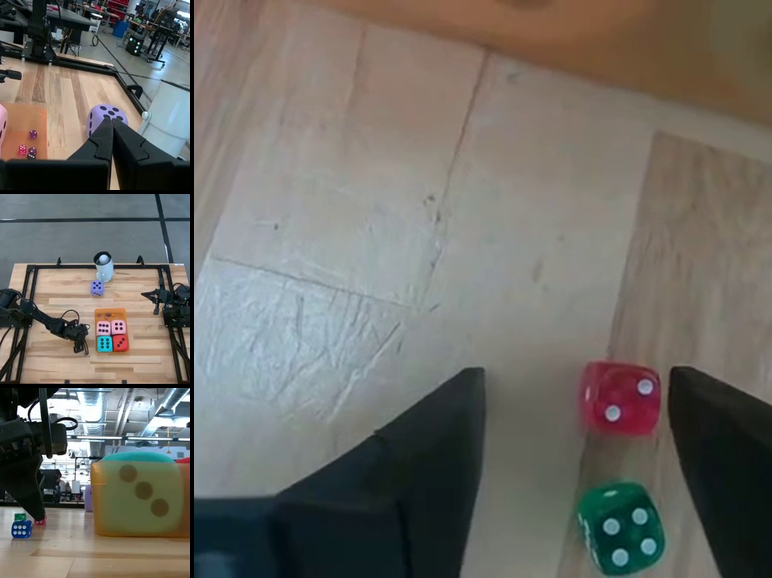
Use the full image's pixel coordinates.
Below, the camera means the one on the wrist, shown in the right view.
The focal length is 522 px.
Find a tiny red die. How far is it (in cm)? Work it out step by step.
Pixel: (618, 399)
Edges: (620, 363), (620, 434)
Size in pixels = 434 − 363 = 71 px
Real size ≈ 1.4 cm
Distance = focal length × real size ÷ size in pixels = 522 × 1.4 ÷ 71 = 10.3 cm
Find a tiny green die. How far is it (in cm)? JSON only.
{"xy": [622, 525], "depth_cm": 9.9}
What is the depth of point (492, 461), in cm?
11.0
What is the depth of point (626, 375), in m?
0.103
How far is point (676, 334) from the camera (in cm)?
11.9
